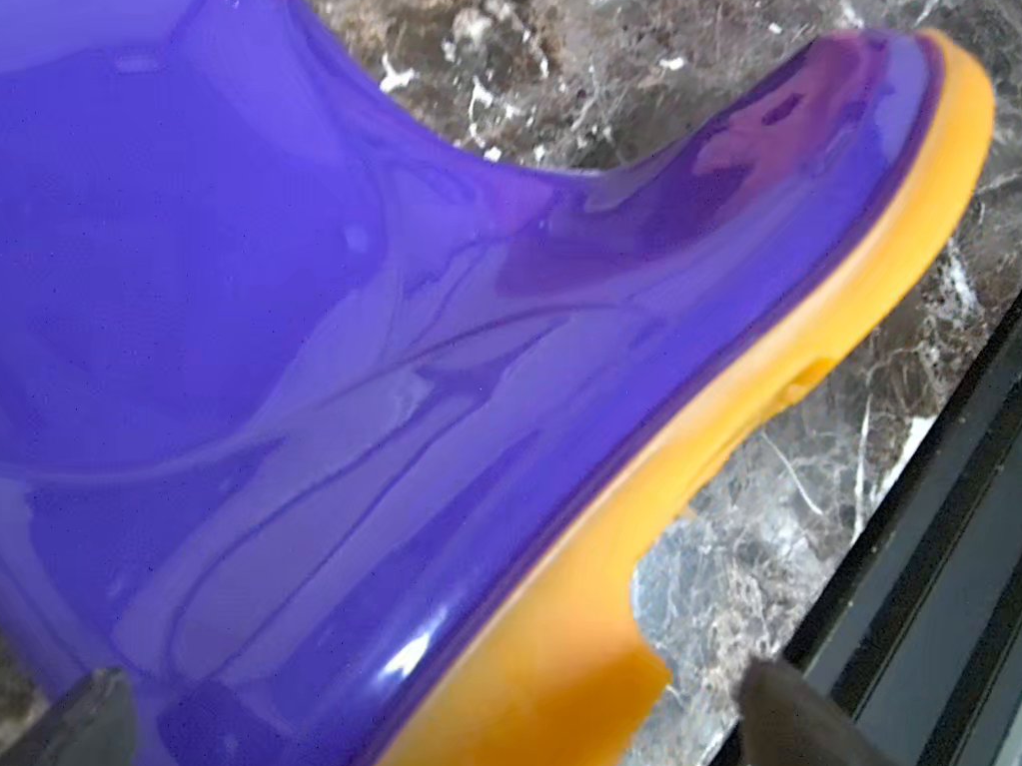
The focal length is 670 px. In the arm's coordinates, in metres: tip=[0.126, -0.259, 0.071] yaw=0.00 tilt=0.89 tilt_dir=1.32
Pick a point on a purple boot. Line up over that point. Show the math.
Purple boot: at (105, 193)
Where the gripper would land: (435, 703)
Offset right in the picture: about -0.064 m
Offset up in the picture: about 0.094 m
Picture right, in the arm's axes = (cos(yaw), sin(yaw)) = (cos(0.00), sin(0.00)) = (1.000, 0.000)
Picture up, in the arm's axes = (-sin(yaw), cos(yaw)) = (0.000, 1.000)
Move = offset right * picture right + offset up * picture up = -0.064 * (1.000, 0.000) + 0.094 * (0.000, 1.000) = (-0.064, 0.094) m
Goal = tip + move = (0.126, -0.259) + (-0.064, 0.094) = (0.062, -0.165) m
Length of the move = sqrt((-0.064)^2 + 0.094^2) = 0.114 m
Lined up before moving (within 0.02 m)? 0.114 >= 0.02, so no
